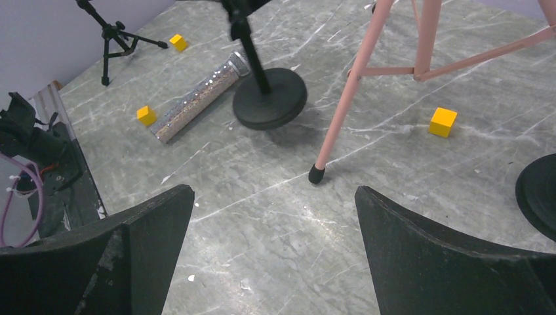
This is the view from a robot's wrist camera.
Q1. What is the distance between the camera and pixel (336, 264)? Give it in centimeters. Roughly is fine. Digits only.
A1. 34

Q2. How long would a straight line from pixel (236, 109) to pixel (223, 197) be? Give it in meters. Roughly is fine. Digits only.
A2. 0.13

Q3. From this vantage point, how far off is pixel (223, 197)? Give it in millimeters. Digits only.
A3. 433

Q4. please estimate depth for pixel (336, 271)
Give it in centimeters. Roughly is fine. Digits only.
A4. 34

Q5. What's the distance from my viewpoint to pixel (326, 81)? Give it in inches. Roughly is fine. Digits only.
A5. 19

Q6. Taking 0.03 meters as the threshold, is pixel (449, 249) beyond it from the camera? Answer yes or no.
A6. yes

